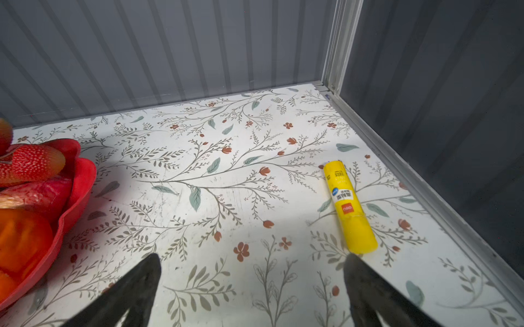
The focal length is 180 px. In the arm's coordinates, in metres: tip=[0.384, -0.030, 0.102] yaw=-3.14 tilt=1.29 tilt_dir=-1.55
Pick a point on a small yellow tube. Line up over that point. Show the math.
Small yellow tube: pixel (359, 236)
Going straight down, the gripper lands at: (257, 306)
Offset right in the image: about 0.097 m
Offset up in the image: about 0.044 m
Image right, in the arm's axes = (cos(yaw), sin(yaw)) = (cos(-3.14), sin(-3.14)) = (-1.000, -0.002)
Image up, in the arm's axes = (-sin(yaw), cos(yaw)) = (0.002, -1.000)
Move = offset right * image right + offset up * image up = 0.097 * (-1.000, -0.002) + 0.044 * (0.002, -1.000) = (-0.097, -0.044) m
New position = tip + move = (0.384, -0.030) + (-0.097, -0.044) = (0.287, -0.074) m
Length of the move = sqrt((-0.097)^2 + (-0.044)^2) = 0.107 m
Lined up before moving (within 0.02 m)? 0.107 >= 0.02, so no
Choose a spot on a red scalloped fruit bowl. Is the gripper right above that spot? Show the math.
Red scalloped fruit bowl: pixel (80, 169)
Going straight down, the gripper lands at: (257, 306)
Offset right in the image: about -0.214 m
Offset up in the image: about 0.125 m
Image right, in the arm's axes = (cos(yaw), sin(yaw)) = (cos(-3.14), sin(-3.14)) = (-1.000, -0.002)
Image up, in the arm's axes = (-sin(yaw), cos(yaw)) = (0.002, -1.000)
Move = offset right * image right + offset up * image up = -0.214 * (-1.000, -0.002) + 0.125 * (0.002, -1.000) = (0.214, -0.125) m
New position = tip + move = (0.384, -0.030) + (0.214, -0.125) = (0.598, -0.155) m
Length of the move = sqrt(0.214^2 + (-0.125)^2) = 0.248 m
Lined up (within 0.02 m)? 0.248 >= 0.02, so no
